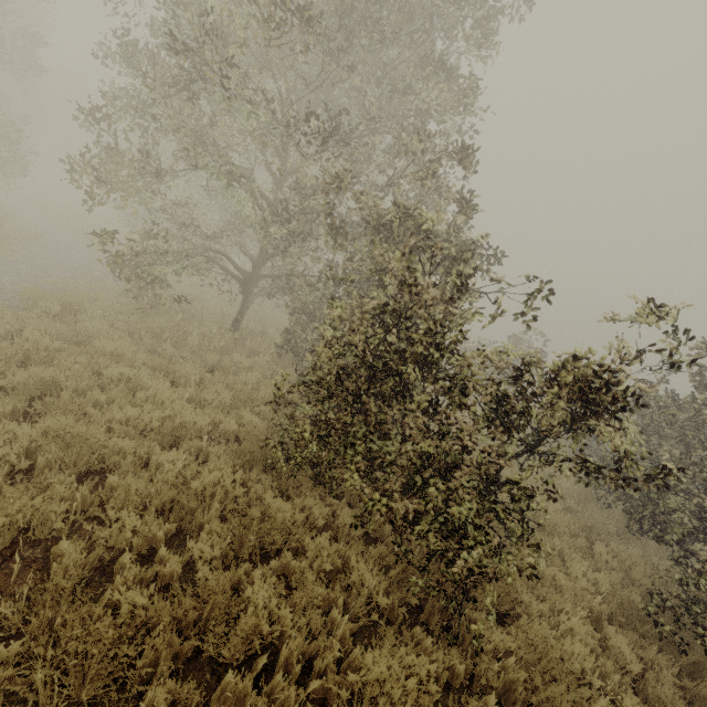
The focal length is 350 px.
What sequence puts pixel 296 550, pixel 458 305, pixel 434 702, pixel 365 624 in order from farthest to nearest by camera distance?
pixel 458 305
pixel 296 550
pixel 365 624
pixel 434 702

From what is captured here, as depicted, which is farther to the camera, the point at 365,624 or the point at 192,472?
the point at 192,472

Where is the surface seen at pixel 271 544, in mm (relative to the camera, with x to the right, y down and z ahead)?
(-1083, 2508, 4652)

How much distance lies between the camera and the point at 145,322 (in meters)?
9.62

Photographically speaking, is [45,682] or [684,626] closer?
[45,682]

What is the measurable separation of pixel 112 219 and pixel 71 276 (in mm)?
19342

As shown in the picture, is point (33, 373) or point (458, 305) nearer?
point (33, 373)

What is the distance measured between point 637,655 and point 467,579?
3.47m

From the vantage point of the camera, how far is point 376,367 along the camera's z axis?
4.00 metres

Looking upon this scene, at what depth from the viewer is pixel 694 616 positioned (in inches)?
202

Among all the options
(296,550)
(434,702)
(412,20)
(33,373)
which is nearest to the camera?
(434,702)

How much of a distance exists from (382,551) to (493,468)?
2253 mm

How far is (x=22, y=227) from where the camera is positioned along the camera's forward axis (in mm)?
16672

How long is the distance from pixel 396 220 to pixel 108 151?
27.2ft

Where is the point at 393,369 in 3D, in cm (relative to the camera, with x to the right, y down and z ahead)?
(49, 19, 429)

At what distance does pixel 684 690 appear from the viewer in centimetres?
466

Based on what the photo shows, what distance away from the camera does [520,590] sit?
16.5 feet

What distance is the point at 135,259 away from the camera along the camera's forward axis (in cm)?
876

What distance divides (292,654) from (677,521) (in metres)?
7.49

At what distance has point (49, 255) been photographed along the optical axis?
13.8 metres

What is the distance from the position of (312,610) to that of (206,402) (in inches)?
176

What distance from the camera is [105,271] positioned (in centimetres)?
1490

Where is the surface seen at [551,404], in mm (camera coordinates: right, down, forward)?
(2006, 520, 3576)
